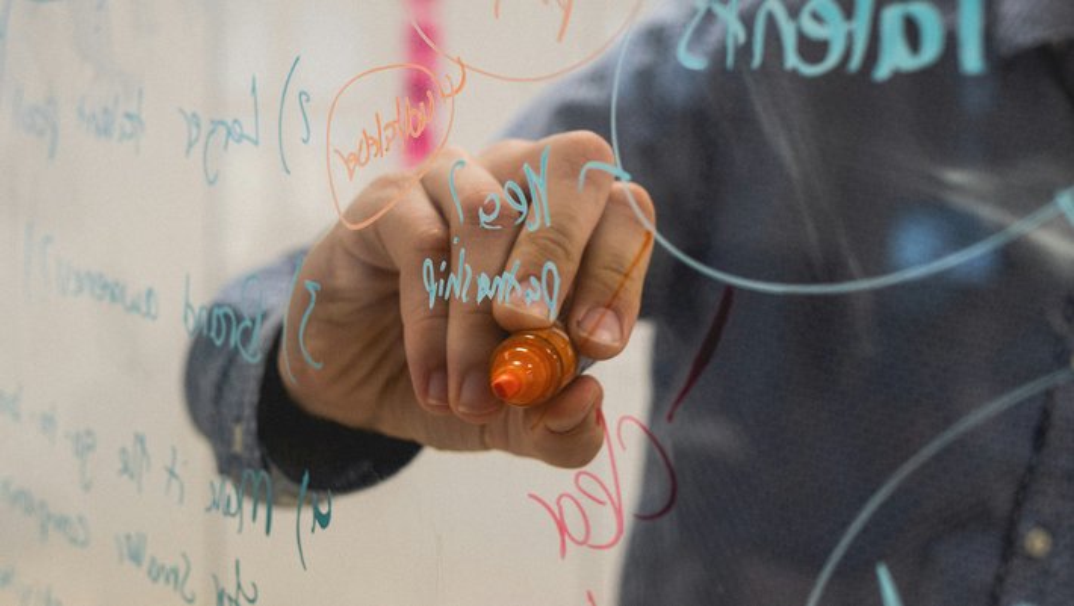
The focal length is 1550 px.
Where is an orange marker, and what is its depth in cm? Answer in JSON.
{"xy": [533, 366], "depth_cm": 39.5}
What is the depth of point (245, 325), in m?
0.516
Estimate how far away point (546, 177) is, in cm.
40.3
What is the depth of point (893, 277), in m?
0.347
